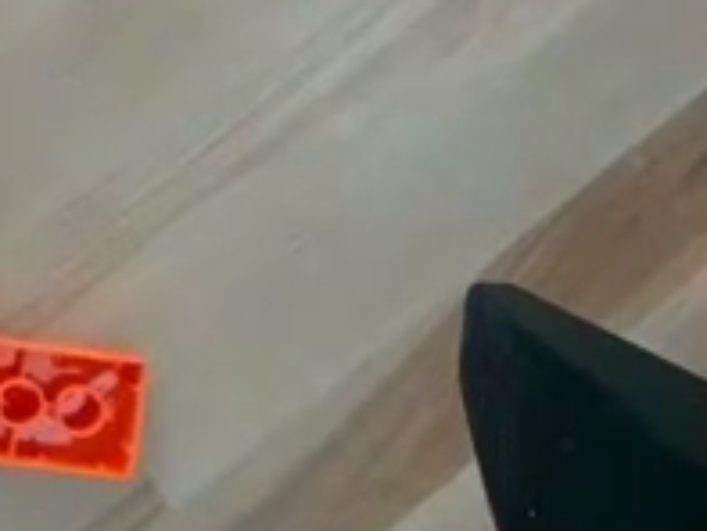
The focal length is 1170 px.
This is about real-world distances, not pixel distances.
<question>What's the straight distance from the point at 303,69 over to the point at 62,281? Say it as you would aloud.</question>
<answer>nine centimetres</answer>
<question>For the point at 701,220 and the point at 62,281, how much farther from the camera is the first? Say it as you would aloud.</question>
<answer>seven centimetres</answer>
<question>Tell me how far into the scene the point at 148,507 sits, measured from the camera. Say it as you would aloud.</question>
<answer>thirty-three centimetres</answer>
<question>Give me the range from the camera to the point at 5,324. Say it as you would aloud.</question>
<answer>thirty-one centimetres</answer>
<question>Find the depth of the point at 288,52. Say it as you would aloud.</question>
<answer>thirty-four centimetres</answer>
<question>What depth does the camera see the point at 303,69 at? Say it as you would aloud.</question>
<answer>thirty-four centimetres</answer>
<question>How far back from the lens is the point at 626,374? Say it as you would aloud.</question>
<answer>nine centimetres</answer>
